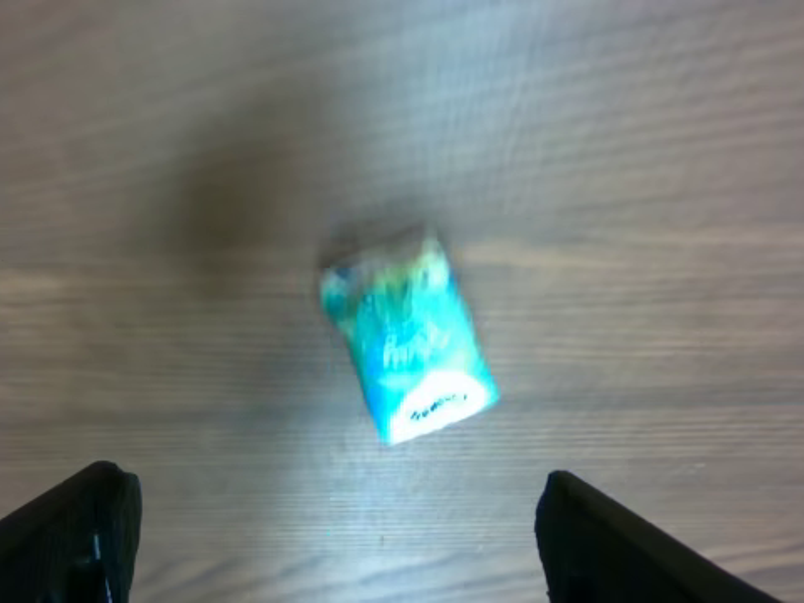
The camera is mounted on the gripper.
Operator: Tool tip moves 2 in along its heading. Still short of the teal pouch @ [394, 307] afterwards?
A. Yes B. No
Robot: A
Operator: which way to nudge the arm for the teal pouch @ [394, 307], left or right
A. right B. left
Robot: A
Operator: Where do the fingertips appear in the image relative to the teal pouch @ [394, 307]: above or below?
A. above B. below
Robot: B
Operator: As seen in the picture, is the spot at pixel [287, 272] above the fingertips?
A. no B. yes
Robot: B
